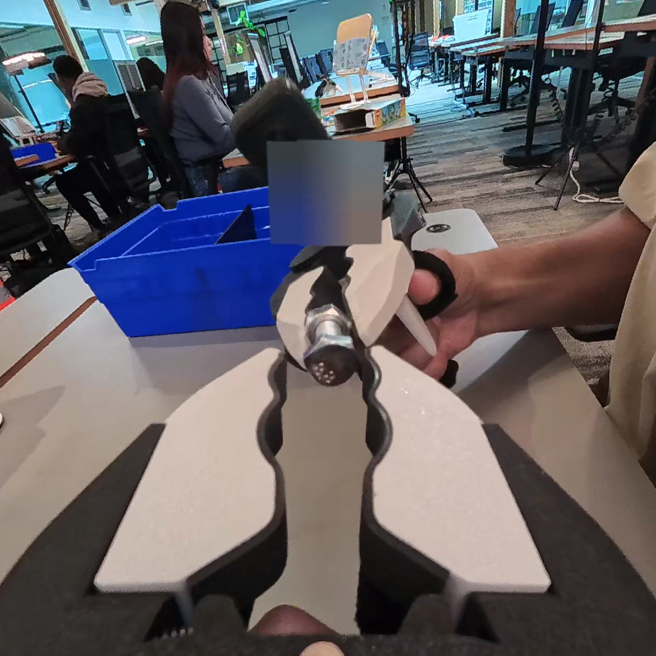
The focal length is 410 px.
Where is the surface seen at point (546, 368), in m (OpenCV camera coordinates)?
(0.177, 0.036, 0.333)

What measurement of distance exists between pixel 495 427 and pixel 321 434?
232mm

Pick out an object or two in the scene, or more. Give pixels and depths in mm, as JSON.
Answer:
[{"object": "blue bin", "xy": [177, 279], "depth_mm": 445}, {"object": "nut", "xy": [322, 317], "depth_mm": 153}, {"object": "silver bolt", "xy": [328, 370], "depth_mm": 136}, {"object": "grey table", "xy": [113, 396], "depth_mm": 404}]

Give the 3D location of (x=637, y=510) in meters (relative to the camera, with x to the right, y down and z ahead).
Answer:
(0.172, 0.103, 0.217)

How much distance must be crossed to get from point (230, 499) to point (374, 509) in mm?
26

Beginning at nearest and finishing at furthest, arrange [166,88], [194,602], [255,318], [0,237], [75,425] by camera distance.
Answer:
[194,602] < [75,425] < [255,318] < [166,88] < [0,237]

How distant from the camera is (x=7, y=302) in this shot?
1679mm

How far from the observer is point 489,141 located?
14.725 ft

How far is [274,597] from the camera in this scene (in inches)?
8.16

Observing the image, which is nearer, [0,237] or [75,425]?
[75,425]

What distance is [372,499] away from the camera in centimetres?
7.2

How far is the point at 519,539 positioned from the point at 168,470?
0.213ft

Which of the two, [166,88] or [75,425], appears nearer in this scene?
[75,425]

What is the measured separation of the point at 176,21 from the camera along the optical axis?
2.057m

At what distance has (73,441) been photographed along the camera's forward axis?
0.355 metres

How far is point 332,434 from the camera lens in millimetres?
308

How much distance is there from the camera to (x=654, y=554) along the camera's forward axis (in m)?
0.196

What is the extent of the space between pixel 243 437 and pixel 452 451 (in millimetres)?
44
